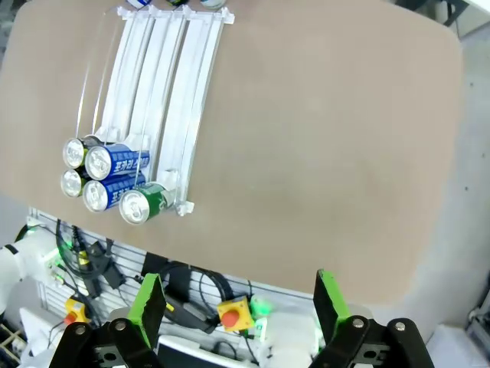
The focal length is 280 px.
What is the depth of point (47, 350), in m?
0.689
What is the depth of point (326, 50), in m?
0.432
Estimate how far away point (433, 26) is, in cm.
38.5
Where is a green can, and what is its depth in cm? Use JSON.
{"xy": [145, 202], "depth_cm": 37.7}
